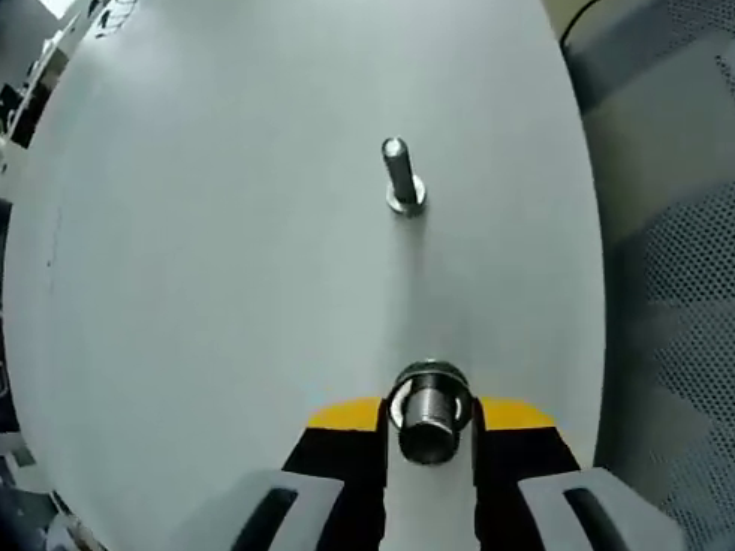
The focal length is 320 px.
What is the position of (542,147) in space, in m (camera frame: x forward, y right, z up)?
(0.156, 0.101, 0.076)

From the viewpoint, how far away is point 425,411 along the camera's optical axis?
0.307ft

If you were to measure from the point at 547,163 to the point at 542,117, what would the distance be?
34mm

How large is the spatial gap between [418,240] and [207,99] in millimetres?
220

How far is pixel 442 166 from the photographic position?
0.551ft

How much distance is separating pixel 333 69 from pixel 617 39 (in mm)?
211

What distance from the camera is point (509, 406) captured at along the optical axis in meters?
0.09

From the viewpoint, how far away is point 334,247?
6.96 inches

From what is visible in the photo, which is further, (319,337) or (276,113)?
(276,113)

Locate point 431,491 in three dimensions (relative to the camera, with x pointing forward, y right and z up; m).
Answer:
(0.152, 0.031, -0.128)

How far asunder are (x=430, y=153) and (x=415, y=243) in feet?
0.18

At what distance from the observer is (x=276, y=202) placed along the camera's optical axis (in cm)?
18.8

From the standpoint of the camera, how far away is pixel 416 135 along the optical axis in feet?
0.57

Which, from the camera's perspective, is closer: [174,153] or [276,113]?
[276,113]

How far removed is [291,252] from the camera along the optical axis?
7.18 inches

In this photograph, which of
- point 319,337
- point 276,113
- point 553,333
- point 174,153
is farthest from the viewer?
point 174,153

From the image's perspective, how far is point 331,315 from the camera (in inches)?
6.83

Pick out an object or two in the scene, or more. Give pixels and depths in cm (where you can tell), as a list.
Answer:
- threaded stud [401, 177]: 12.8 cm
- white bench [225, 238]: 19.4 cm
- washer [430, 399]
